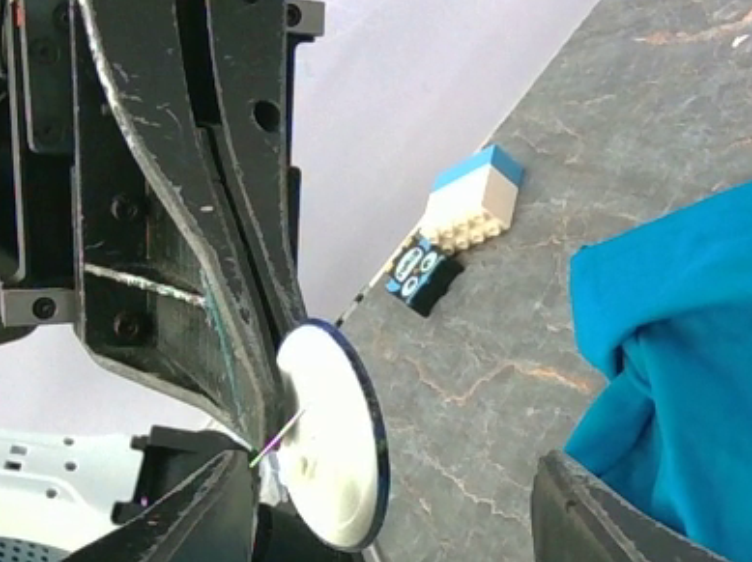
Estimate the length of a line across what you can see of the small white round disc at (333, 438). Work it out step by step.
Actual size ~ 4.0 cm
Endpoints: (333, 327), (333, 547)
Apparent size = 547 - 327 = 220 px
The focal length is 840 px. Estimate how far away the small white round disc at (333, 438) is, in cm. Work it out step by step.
Depth = focal length * actual size / apparent size = 840 * 4.0 / 220 = 15.3 cm
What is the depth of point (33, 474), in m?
0.45
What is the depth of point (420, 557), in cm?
50.2
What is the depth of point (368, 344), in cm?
67.4
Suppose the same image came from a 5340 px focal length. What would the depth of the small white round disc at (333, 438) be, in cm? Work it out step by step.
Depth = focal length * actual size / apparent size = 5340 * 4.0 / 220 = 97.1 cm
